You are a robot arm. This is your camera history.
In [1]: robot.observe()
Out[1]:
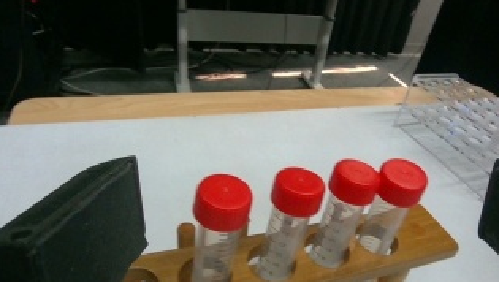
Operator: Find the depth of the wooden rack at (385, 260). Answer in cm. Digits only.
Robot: 16.3
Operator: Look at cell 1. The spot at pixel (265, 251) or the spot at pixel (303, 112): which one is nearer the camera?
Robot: spot at pixel (265, 251)
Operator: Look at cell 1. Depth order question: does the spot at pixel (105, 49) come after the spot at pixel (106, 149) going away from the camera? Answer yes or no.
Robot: Yes
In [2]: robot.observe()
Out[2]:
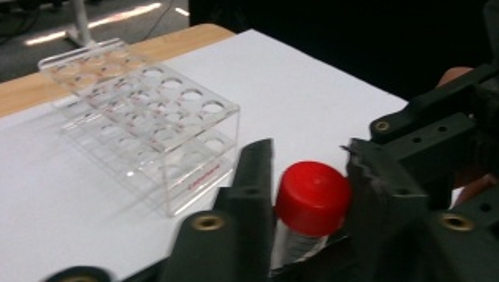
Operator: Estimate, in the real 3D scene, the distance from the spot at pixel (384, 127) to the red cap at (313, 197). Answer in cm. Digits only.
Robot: 6.3
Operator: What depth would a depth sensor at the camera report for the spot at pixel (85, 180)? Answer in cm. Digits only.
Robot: 30.3
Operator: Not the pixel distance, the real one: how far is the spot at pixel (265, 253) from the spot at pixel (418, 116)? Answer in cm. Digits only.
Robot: 9.1
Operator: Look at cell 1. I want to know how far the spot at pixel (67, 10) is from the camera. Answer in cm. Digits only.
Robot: 176.1
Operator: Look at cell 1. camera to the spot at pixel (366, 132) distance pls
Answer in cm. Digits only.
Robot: 43.4
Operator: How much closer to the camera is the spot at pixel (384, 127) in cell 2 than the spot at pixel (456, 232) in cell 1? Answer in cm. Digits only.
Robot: 16.5
